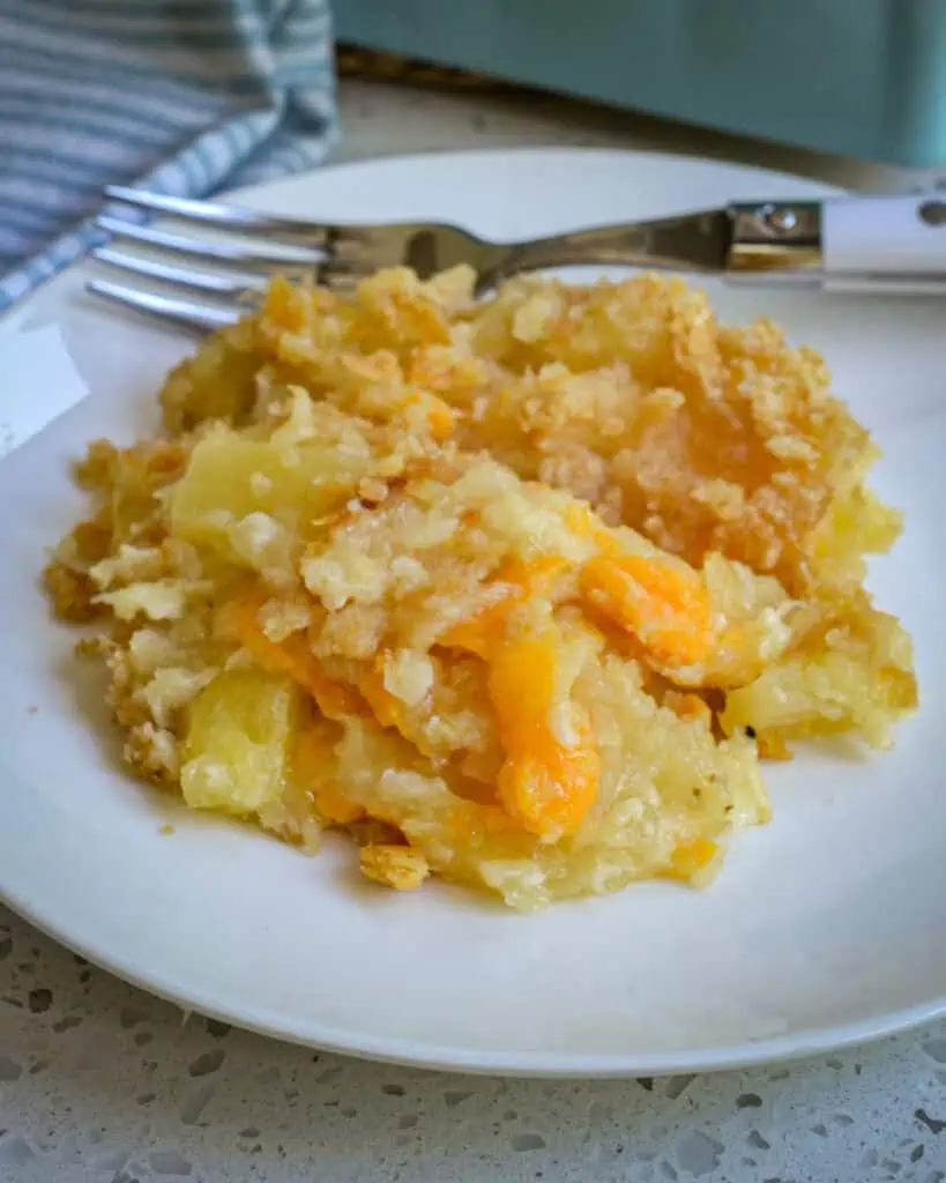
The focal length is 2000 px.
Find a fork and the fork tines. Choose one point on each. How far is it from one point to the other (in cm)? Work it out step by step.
Fork: pixel (350, 252), depth ≈ 32.8 cm
Fork tines: pixel (214, 250), depth ≈ 32.6 cm
Offset across the image ≈ 2.2 cm
Depth offset = 32.8 - 32.6 = 0.2 cm
Straight-line distance = √(offset across the image² + depth offset²) = √(2.2² + 0.2²) = 2.2 cm
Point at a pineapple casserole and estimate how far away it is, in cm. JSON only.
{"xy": [490, 577], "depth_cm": 25.4}
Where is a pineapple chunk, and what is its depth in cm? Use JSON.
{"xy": [258, 483], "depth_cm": 26.2}
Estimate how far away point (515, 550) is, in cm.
25.4
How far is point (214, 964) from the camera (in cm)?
23.3
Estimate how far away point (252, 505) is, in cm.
26.4
